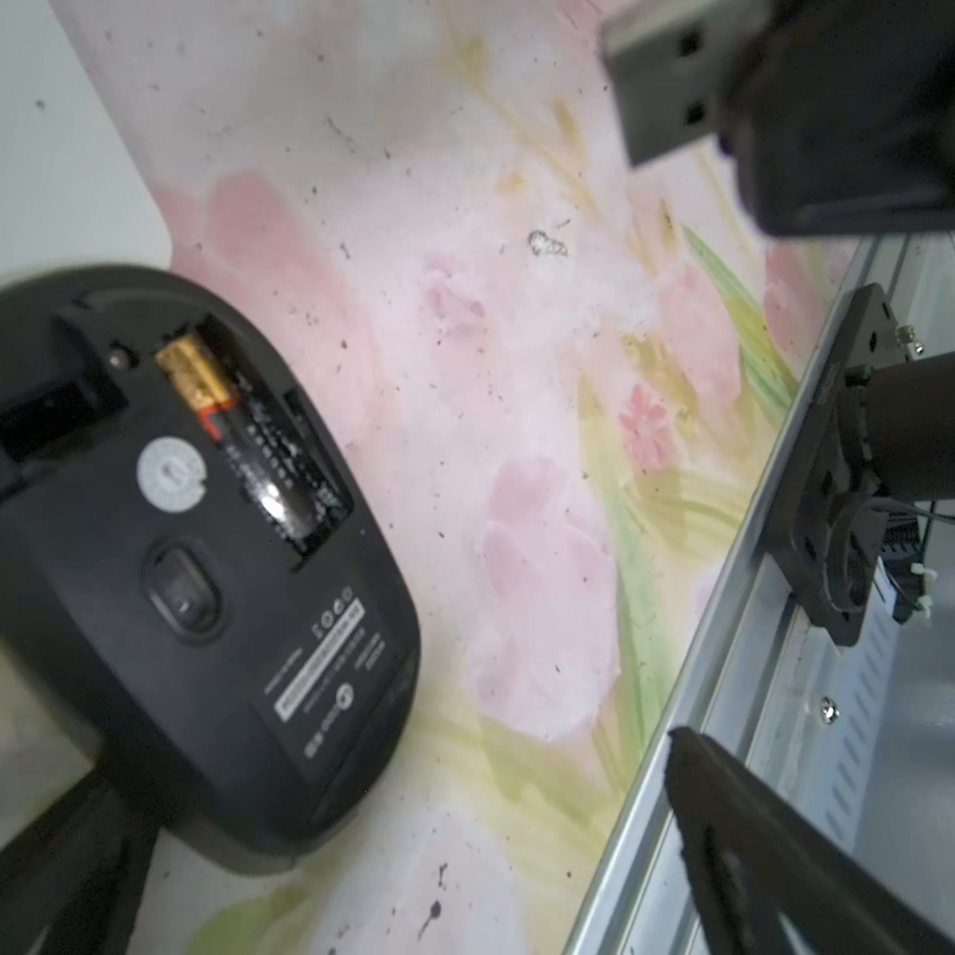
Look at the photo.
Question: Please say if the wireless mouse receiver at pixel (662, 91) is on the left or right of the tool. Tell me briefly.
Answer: Right, I think.

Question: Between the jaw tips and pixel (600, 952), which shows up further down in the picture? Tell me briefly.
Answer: Pixel (600, 952) is further down in the picture.

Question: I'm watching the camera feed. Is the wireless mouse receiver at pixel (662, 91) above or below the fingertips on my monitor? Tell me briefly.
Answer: The wireless mouse receiver at pixel (662, 91) appears above the fingertips in the photo.

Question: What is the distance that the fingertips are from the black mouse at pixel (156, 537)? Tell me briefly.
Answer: 5.8 centimetres away.

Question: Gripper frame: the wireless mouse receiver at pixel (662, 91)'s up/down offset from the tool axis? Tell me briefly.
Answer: It's 9.4 centimetres up.

